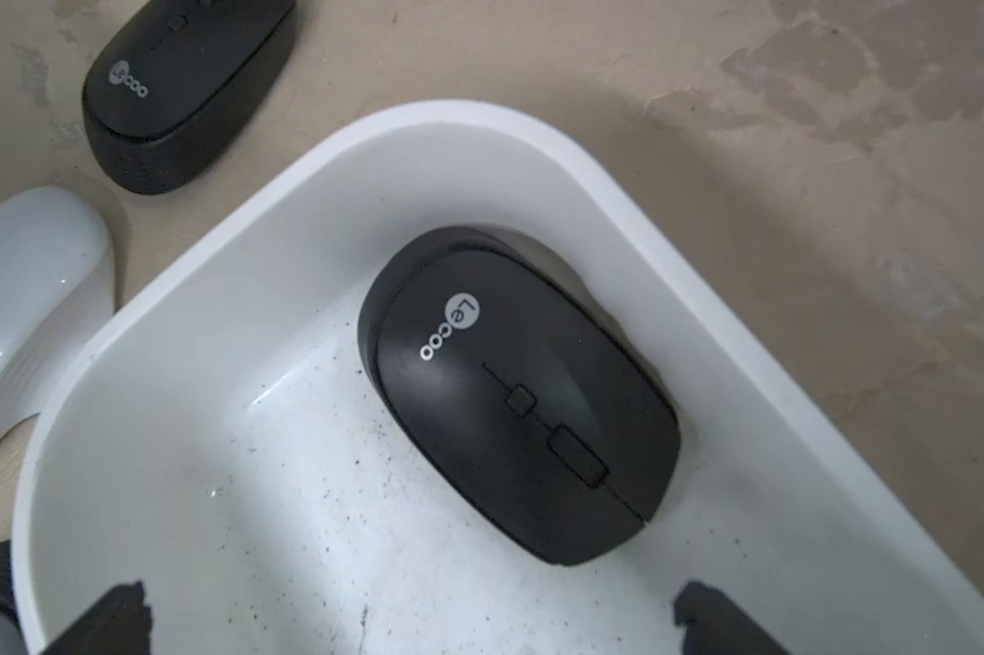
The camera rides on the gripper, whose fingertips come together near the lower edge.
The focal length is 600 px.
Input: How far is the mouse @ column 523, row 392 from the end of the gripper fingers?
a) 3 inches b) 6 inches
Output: a
